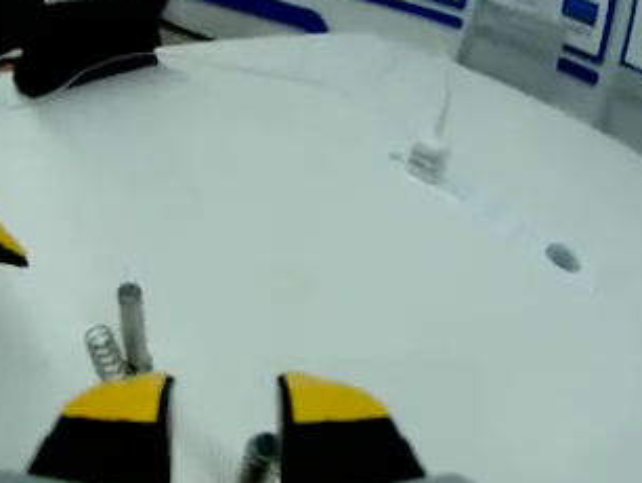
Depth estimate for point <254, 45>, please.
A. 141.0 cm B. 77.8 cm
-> B
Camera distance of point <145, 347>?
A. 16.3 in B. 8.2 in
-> B
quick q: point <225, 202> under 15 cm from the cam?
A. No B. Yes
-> A
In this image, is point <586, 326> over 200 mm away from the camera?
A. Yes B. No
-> A
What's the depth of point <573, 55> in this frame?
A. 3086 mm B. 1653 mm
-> B
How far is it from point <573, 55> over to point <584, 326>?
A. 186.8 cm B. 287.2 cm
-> A
